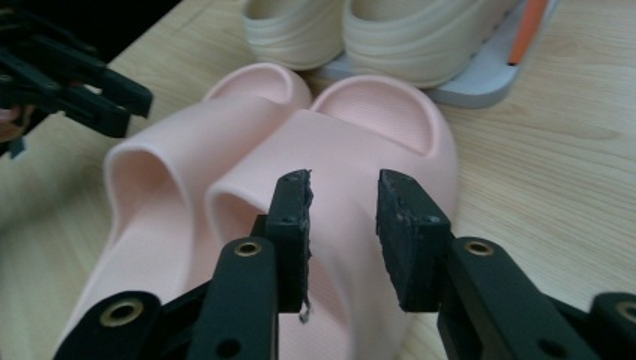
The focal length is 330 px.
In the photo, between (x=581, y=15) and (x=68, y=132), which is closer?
(x=581, y=15)

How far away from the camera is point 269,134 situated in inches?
8.49

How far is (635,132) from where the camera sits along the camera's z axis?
0.568 ft

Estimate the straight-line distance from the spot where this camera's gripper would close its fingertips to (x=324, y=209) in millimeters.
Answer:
21

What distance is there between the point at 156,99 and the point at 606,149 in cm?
39.3

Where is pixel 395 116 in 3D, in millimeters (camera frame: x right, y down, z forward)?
(47, -39, 198)

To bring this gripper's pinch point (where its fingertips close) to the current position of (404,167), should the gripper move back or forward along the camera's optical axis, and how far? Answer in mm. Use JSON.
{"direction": "forward", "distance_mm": 43}

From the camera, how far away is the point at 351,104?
214 mm

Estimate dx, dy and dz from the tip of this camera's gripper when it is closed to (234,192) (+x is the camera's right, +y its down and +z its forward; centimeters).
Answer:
(-4.5, -0.1, 3.1)

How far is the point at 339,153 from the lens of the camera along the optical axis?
0.510ft

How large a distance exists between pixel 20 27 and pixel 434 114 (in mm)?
290

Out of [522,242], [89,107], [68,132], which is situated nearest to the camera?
[522,242]

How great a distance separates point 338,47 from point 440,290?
233mm

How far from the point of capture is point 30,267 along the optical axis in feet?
0.933

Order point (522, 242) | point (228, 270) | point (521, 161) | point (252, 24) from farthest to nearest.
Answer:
point (252, 24), point (521, 161), point (522, 242), point (228, 270)

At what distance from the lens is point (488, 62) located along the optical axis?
217mm

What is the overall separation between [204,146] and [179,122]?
22 millimetres

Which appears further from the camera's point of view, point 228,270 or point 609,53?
point 609,53

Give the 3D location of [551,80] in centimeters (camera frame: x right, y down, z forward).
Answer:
(15.0, -6.4, 20.7)

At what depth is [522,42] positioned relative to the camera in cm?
20.0

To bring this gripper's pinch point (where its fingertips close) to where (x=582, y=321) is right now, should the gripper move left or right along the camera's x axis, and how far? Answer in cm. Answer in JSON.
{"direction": "right", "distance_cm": 3.9}

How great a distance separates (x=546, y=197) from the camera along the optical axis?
17.1cm

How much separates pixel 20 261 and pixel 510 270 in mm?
388

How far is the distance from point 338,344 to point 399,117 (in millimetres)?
131

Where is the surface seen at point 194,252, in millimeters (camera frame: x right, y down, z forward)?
(-76, 45, 200)

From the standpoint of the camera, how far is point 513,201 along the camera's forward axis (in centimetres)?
17.5
